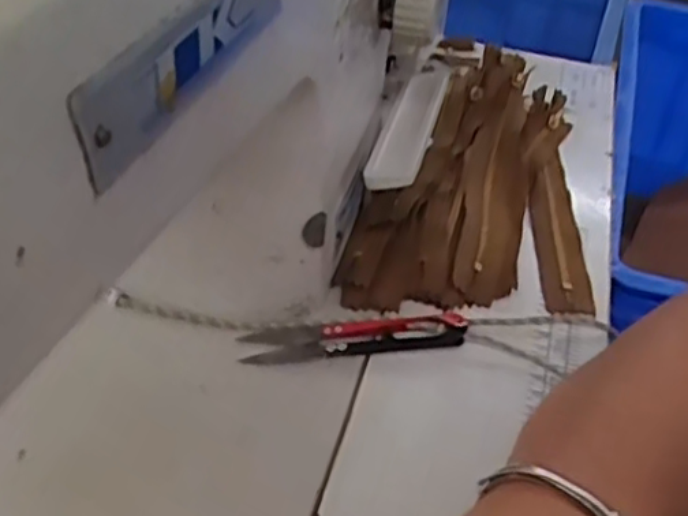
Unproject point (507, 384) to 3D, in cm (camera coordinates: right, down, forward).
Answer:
(7.5, 5.8, 38.1)

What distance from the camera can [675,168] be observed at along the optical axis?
3.369ft

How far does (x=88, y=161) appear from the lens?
0.577 feet

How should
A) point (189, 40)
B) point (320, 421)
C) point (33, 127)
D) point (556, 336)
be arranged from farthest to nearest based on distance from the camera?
point (556, 336), point (320, 421), point (189, 40), point (33, 127)

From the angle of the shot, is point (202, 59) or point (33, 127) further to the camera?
point (202, 59)

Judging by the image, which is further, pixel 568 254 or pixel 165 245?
pixel 568 254

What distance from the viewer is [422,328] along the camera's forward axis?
394 mm

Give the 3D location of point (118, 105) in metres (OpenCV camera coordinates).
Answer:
(-0.049, -0.033, 0.183)

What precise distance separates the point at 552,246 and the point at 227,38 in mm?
278

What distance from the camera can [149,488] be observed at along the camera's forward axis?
0.331 m

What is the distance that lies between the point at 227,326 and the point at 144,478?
0.087 meters

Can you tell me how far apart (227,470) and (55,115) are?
0.680 ft

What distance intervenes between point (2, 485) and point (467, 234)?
0.820 feet

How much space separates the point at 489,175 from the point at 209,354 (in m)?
0.187

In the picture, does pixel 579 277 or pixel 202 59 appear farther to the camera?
pixel 579 277

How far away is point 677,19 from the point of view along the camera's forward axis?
90.2cm

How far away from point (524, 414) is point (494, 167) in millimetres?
154

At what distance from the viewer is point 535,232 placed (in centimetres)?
46.0

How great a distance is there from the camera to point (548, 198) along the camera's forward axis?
0.485m

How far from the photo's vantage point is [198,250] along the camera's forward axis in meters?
0.375

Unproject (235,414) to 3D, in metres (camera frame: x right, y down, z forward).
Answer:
(-0.047, 0.067, 0.360)

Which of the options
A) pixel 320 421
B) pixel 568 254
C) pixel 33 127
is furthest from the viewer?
pixel 568 254

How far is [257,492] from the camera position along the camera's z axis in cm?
33.0
